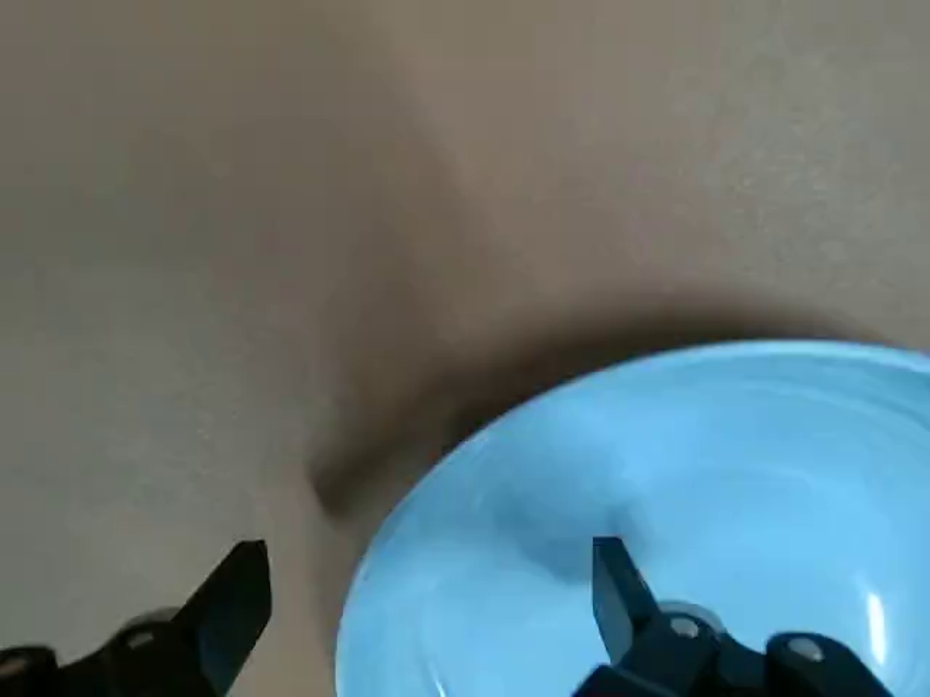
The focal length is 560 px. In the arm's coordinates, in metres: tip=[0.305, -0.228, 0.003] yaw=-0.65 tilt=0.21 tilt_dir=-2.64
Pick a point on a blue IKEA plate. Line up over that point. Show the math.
Blue IKEA plate: pixel (757, 471)
Spot straight below the gripper: (436, 547)
Error right in the image ≈ 0.080 m
Error up in the image ≈ 0.030 m
Image right, in the arm's axes = (cos(yaw), sin(yaw)) = (cos(-0.65), sin(-0.65)) = (0.796, -0.605)
Image up, in the arm's axes = (-sin(yaw), cos(yaw)) = (0.605, 0.796)
Move = error right * image right + error up * image up = 0.080 * (0.796, -0.605) + 0.030 * (0.605, 0.796) = (0.082, -0.025) m
Target = tip + move = (0.305, -0.228) + (0.082, -0.025) = (0.387, -0.253) m
Distance to move = sqrt(0.082^2 + (-0.025)^2) = 0.086 m
Lined up already (within 0.02 m)? 0.086 >= 0.02, so no
